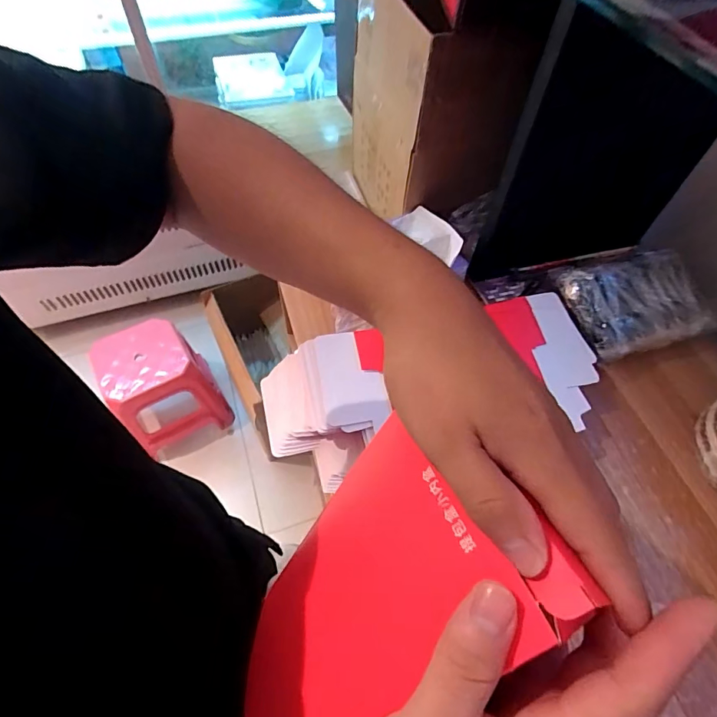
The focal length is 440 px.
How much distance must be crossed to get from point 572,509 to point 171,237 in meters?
1.45

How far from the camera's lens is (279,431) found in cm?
53.1

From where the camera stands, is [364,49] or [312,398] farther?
[364,49]

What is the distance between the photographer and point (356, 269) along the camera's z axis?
0.638 ft

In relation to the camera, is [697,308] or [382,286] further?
[697,308]

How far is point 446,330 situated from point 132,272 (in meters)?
1.48

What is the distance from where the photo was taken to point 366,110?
74.3cm

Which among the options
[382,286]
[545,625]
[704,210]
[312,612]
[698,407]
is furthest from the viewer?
[704,210]

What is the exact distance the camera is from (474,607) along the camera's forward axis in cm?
15.2

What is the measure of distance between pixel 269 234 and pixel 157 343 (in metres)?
1.07

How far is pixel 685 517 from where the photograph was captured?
501mm

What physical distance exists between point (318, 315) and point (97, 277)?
43.18 inches

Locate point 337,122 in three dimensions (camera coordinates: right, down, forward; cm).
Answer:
(-4.7, -52.4, 96.8)

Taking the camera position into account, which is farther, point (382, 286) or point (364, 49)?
point (364, 49)

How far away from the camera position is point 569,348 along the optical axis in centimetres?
54.3

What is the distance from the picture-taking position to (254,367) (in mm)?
1364

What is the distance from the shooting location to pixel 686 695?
0.41 metres

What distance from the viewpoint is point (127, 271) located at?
140.4 cm

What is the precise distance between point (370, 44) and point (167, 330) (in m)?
0.90

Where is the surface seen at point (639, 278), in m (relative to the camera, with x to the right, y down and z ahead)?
(0.400, -0.114, 0.615)

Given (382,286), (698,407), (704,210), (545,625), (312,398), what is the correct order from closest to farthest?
(545,625) < (382,286) < (312,398) < (698,407) < (704,210)

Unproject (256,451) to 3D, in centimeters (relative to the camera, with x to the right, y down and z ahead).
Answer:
(-32.1, 28.9, 136.7)

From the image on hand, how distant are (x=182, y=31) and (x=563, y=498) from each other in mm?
1386
